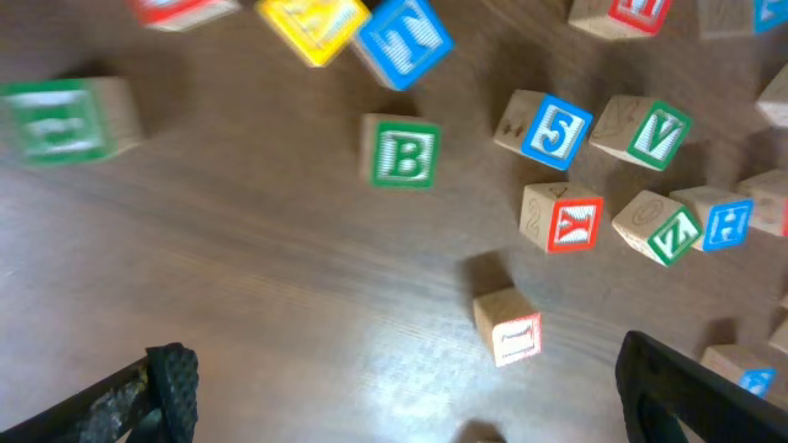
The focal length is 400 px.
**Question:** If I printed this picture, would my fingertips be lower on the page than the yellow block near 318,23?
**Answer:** Yes.

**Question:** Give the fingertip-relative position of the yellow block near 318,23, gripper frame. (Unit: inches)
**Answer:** 1.1 inches to the left, 2.9 inches up and 4.1 inches forward, relative to the hand.

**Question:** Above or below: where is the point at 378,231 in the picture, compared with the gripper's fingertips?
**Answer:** The point at 378,231 appears above the gripper's fingertips in the picture.

